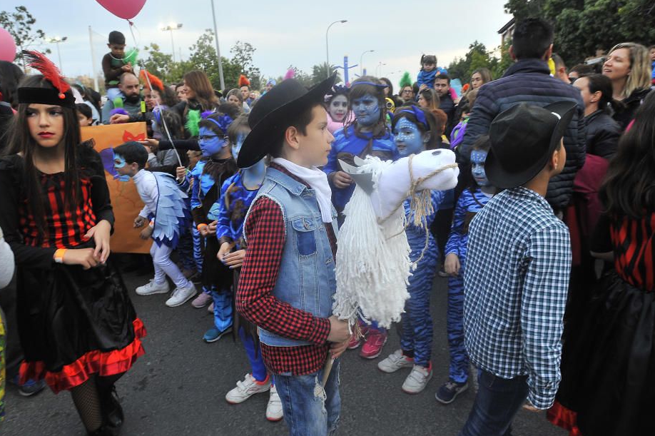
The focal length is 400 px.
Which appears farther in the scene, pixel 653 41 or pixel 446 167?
pixel 653 41

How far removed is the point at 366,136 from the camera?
11.0 ft

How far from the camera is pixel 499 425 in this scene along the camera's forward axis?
5.65 ft

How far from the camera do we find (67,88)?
2150 mm

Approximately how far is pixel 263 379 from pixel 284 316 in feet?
5.54

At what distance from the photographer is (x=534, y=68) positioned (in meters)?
2.40

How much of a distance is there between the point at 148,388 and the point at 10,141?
76.9 inches

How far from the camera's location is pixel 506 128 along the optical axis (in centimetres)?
154

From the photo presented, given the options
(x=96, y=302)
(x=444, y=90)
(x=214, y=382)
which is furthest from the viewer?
(x=444, y=90)

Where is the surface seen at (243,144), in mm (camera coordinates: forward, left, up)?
(1470, 305, 268)

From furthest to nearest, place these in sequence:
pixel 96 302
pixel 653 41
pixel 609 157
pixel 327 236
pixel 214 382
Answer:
pixel 653 41, pixel 214 382, pixel 609 157, pixel 96 302, pixel 327 236

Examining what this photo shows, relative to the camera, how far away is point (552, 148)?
1.50 m

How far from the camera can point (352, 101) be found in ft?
11.0

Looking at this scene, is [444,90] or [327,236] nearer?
[327,236]

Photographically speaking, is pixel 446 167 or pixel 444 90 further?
pixel 444 90

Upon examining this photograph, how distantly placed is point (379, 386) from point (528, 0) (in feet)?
97.8

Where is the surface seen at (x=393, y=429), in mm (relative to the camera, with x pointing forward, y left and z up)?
(2478, -415, -1324)

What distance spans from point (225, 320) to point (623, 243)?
10.1ft

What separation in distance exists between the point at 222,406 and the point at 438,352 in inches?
67.9

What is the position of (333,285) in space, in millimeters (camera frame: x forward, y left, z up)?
(1573, -25, -267)

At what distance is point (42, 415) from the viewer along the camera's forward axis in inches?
110

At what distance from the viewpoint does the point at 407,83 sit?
337 inches

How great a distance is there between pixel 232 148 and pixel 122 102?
3.96 metres
